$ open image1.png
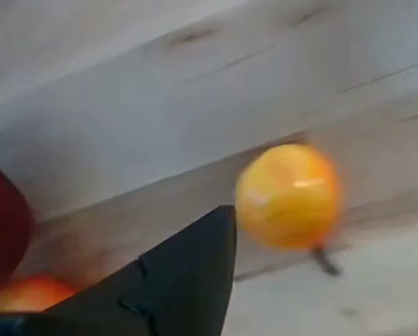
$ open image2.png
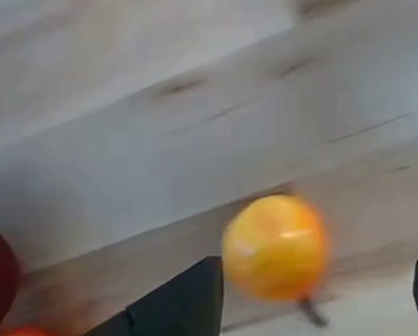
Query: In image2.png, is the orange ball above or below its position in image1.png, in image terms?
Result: Below
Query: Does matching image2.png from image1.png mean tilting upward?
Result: Yes
